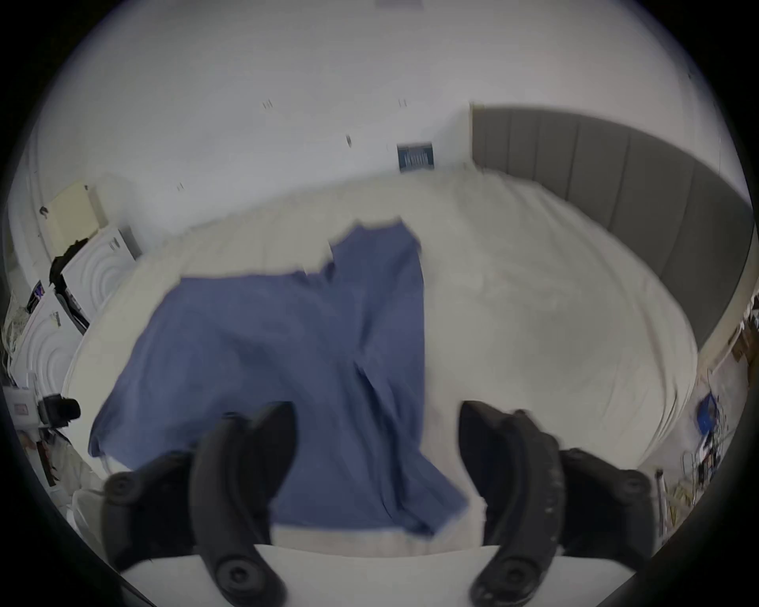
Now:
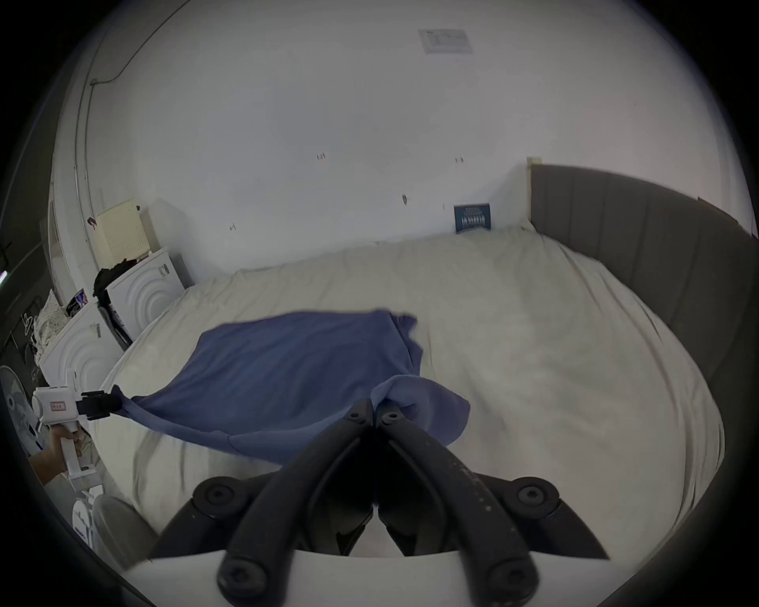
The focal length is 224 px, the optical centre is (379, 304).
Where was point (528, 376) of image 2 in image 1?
[463, 255]
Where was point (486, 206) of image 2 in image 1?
[429, 145]
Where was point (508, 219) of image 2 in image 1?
[451, 158]
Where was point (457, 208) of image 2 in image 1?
[400, 147]
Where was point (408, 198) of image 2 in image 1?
[353, 140]
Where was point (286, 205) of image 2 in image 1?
[232, 156]
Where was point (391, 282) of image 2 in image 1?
[334, 205]
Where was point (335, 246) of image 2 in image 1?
[281, 190]
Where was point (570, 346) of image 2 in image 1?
[504, 236]
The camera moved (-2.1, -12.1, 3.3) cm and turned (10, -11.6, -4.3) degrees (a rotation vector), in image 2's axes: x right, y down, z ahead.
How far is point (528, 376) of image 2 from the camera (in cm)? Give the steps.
Match in image 1: (463, 255)
Lens distortion: too large to triangulate
Depth by eye ≈ 28.6 cm
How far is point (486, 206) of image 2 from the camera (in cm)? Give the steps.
Match in image 1: (429, 145)
Lens distortion: too large to triangulate
Depth by eye ≈ 92.9 cm
